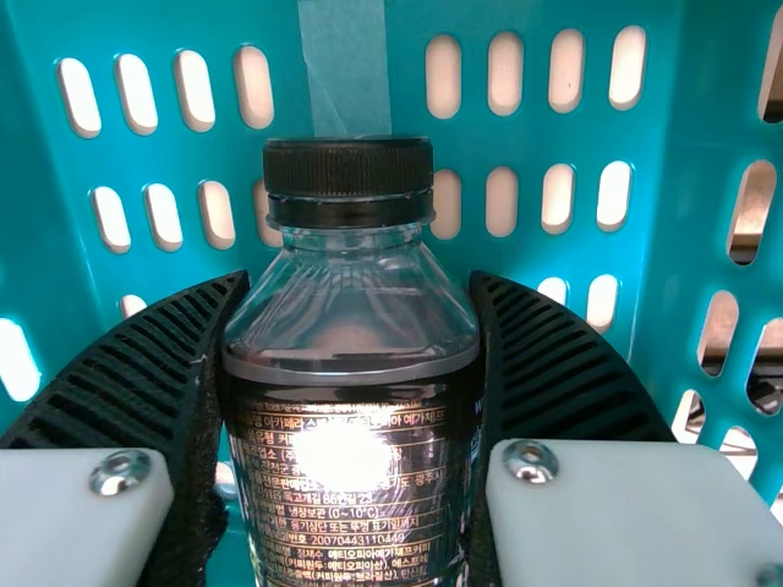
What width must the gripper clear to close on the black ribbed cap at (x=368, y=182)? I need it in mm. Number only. 18
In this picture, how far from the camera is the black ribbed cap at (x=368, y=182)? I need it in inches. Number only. 3.9
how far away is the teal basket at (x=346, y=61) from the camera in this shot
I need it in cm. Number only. 13.7
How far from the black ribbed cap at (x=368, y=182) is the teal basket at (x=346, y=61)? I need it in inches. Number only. 2.3
